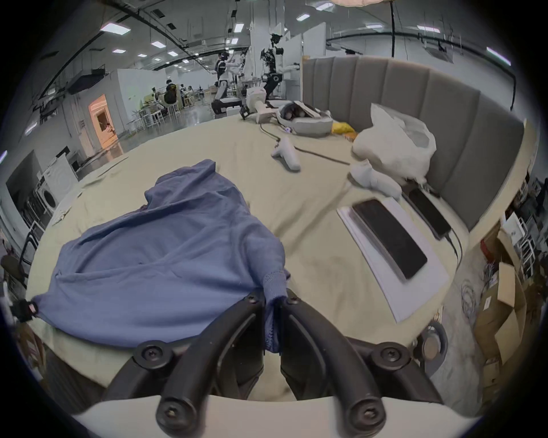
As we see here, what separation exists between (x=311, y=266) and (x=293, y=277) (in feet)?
0.098

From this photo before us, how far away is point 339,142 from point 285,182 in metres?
0.321

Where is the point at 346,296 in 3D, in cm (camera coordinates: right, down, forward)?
(9.2, 9.7, 17.6)

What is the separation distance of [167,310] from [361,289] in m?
0.240

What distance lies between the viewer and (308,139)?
1.650ft

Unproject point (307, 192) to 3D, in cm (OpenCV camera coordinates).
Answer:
(6.6, -5.3, 31.3)

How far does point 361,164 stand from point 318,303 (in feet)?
1.021

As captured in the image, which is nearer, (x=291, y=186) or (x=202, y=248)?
(x=202, y=248)

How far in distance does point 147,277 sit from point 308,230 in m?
0.252

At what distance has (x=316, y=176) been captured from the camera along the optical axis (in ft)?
1.157

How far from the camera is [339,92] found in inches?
21.92

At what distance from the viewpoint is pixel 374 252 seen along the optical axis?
0.707 feet

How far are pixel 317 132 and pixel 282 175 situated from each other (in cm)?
29.7

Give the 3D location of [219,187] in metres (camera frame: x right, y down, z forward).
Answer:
(-0.107, -0.062, 0.303)

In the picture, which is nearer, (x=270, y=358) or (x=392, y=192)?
(x=270, y=358)

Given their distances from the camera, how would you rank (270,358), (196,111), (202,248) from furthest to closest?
(196,111)
(202,248)
(270,358)

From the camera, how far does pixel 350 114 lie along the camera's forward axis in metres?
0.562

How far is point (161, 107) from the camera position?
13.189ft

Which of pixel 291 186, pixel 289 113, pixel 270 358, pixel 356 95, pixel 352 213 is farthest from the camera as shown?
pixel 289 113

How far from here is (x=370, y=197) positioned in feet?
0.988

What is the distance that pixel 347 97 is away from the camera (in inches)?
20.62

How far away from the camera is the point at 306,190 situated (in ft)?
1.046

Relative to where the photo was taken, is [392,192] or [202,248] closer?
[202,248]
